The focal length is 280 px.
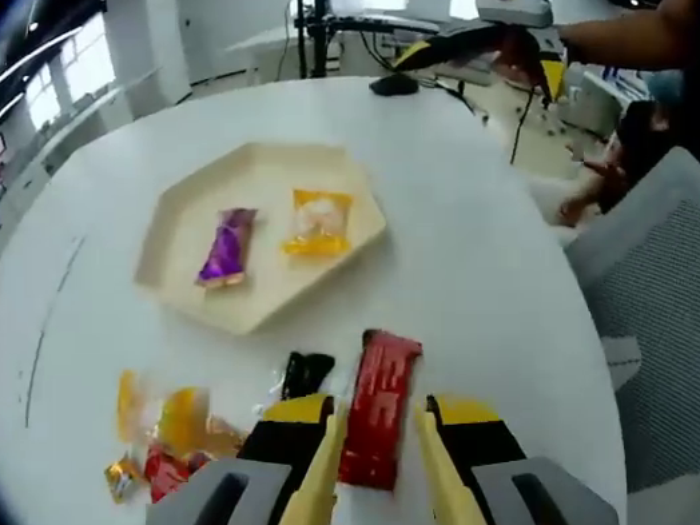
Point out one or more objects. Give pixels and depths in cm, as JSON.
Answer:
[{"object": "small black packet", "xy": [303, 372], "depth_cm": 15.4}, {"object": "cream hexagonal tray", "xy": [170, 235], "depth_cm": 22.6}, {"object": "round white desk", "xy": [504, 282], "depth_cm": 19.6}, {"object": "purple packet", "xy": [227, 245], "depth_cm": 19.6}, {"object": "yellow packet", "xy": [318, 222], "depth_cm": 21.0}, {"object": "red bar", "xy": [378, 405], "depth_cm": 13.5}]

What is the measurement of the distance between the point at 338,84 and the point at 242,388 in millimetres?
559

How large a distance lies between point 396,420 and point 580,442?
136 mm

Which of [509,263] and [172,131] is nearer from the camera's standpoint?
[509,263]

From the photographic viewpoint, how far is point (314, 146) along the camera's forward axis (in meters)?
0.264

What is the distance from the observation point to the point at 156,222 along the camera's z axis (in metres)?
0.214

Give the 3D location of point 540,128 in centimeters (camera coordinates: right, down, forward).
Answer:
(189.1, -140.6, 216.6)

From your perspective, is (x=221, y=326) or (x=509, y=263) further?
(x=509, y=263)

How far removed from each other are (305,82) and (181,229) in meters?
0.466

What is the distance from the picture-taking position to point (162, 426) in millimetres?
118

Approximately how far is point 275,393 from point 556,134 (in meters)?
3.269

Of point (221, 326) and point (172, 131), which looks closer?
point (221, 326)

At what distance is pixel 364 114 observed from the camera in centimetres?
38.7

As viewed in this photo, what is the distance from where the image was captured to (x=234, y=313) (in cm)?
17.9

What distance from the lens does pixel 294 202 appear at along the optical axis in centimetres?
23.5

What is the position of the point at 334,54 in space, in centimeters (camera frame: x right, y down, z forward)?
(-28.8, -281.0, 306.0)

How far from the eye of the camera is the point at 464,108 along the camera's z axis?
0.417 metres

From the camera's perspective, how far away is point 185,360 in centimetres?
16.6
